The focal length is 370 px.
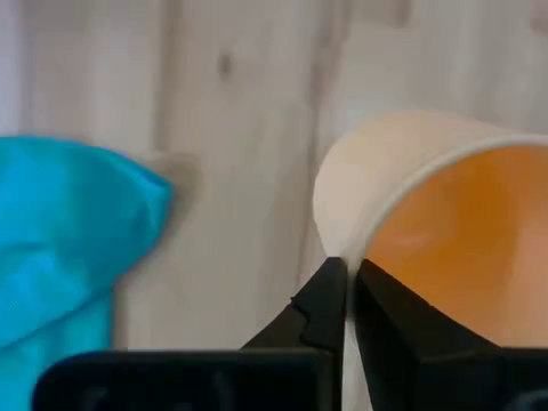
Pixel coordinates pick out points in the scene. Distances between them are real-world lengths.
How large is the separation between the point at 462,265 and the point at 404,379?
107 millimetres

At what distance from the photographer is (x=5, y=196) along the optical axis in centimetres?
27.8

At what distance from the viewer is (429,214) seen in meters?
0.16

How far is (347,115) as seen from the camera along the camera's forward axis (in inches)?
10.61

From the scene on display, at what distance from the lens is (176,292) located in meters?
0.29

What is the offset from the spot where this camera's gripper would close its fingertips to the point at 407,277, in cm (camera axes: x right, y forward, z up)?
(3.7, 5.1, -1.2)

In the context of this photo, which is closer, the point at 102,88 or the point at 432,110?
the point at 432,110

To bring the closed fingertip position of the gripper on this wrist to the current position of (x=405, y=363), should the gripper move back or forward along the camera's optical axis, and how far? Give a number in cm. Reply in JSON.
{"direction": "back", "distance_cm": 5.0}

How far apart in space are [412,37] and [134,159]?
22.3 cm

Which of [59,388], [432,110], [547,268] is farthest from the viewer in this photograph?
[432,110]

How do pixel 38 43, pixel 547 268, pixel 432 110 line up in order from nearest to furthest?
pixel 547 268, pixel 432 110, pixel 38 43

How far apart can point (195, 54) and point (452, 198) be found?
0.21 meters

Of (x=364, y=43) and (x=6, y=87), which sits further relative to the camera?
(x=6, y=87)

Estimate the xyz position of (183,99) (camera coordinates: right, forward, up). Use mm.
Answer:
(-65, 278, 77)

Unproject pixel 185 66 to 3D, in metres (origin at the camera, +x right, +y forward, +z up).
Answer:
(-0.063, 0.275, 0.100)

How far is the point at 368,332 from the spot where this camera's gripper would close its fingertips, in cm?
2.9

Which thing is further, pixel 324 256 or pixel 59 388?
pixel 324 256

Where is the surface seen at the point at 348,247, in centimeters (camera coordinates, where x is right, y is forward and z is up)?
(2.0, 9.8, -1.1)

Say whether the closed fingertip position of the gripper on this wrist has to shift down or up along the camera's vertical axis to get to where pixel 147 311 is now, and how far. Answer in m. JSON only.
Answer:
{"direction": "down", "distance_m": 0.062}

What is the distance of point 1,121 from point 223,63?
0.17 m

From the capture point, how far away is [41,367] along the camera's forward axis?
29.6cm

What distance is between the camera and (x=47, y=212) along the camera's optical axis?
0.26 meters

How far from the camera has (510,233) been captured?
0.437 ft

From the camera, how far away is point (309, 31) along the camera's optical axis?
0.27 meters

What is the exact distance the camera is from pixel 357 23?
0.858 feet

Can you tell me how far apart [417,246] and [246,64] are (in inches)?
7.25

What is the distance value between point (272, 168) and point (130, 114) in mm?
110
